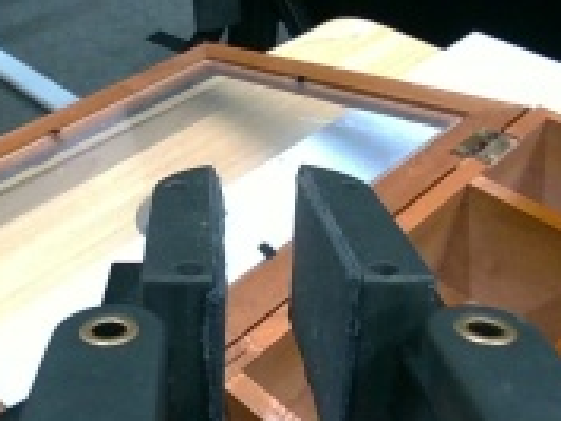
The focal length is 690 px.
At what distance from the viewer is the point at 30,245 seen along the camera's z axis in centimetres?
29.2

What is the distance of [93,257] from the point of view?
285 millimetres

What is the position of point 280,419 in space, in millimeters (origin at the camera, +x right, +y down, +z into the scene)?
(0, 53, 173)

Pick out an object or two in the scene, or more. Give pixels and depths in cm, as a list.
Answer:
- lid hinge [486, 147]: 28.2 cm

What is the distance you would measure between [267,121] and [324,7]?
1.07m

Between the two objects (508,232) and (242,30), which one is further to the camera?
(242,30)

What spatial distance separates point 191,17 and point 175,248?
2.20 metres

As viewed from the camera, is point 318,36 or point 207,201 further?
point 318,36

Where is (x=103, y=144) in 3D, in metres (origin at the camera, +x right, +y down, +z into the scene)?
(-0.091, -0.034, 0.347)

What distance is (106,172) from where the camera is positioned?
33.4cm

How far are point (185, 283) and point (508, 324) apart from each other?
0.123ft

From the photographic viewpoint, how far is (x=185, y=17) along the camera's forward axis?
218.8 centimetres

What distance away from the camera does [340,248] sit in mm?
92

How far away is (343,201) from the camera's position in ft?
0.35

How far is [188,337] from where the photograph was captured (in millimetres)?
82

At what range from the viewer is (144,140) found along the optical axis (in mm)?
349

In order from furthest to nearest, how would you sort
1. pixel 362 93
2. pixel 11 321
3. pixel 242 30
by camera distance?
pixel 242 30, pixel 362 93, pixel 11 321
